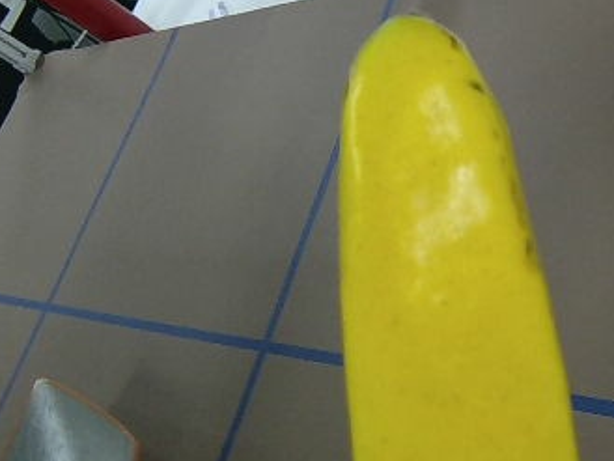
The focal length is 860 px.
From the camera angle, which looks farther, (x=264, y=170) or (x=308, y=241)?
(x=264, y=170)

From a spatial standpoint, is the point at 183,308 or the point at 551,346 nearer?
the point at 551,346

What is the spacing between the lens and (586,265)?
575 millimetres

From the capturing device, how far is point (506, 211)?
15.0 cm

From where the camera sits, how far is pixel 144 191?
1.036m

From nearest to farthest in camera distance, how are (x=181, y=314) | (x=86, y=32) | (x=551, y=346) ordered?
(x=551, y=346) < (x=181, y=314) < (x=86, y=32)

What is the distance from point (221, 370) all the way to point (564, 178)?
360 mm

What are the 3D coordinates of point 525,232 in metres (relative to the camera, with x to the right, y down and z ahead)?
(0.039, 0.000, 0.152)

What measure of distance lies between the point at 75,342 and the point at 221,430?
0.969 ft

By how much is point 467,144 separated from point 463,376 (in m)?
0.043

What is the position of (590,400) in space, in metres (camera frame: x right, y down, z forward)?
(0.179, 0.108, 0.533)

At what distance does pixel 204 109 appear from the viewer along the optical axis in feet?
3.387

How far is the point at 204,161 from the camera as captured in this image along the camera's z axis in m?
0.979

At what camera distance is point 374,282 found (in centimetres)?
15.0

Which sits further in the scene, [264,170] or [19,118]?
[19,118]

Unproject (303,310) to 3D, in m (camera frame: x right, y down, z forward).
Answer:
(-0.002, 0.069, 0.757)

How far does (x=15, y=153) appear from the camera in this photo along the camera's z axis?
1.356m

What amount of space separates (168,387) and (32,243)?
1.398 feet

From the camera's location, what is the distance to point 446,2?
80.6 cm

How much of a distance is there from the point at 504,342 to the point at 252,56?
90.2 cm

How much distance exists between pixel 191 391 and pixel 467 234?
69.8 centimetres

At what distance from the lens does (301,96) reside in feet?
2.967

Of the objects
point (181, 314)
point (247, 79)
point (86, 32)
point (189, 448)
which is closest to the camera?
point (189, 448)
